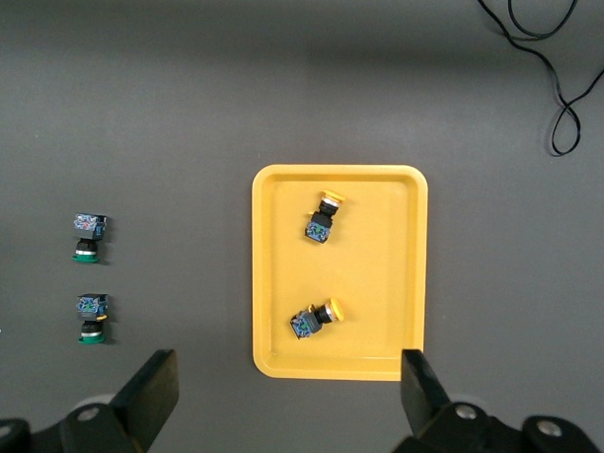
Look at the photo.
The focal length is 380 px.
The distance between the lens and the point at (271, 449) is 25 in.
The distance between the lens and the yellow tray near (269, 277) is 24 in.
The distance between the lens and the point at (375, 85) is 23 in.
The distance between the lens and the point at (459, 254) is 23 in.
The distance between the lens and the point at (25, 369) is 26 in.
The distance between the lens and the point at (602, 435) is 23 in.
